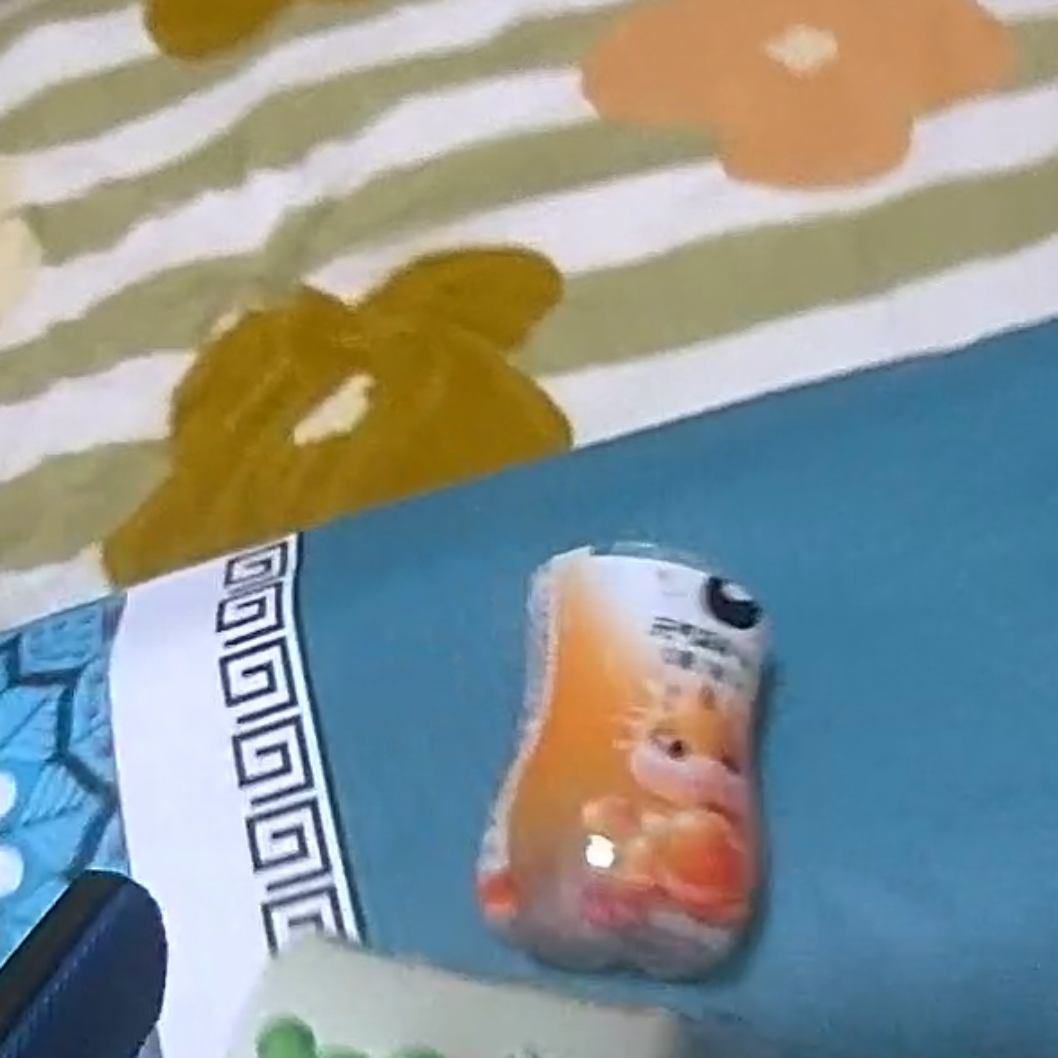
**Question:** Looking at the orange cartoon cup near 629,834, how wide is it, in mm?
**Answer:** 51 mm

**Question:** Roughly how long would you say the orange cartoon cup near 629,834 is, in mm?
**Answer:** 89 mm

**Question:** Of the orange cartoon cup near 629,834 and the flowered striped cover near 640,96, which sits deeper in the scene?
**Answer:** The flowered striped cover

